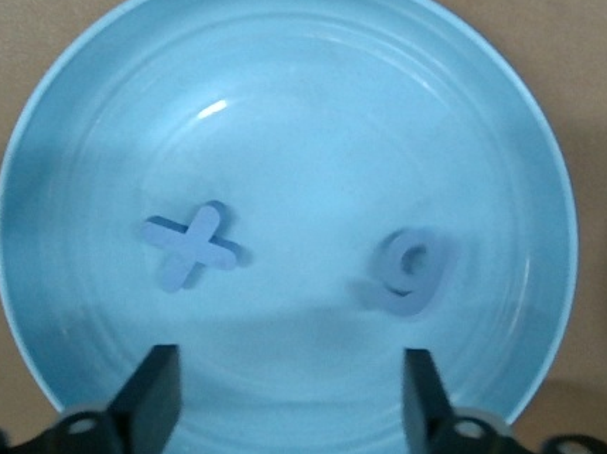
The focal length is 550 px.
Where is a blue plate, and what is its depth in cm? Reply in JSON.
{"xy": [282, 173], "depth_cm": 20.1}
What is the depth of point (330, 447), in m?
0.21
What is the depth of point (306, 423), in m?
0.22
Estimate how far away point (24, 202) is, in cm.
18.8
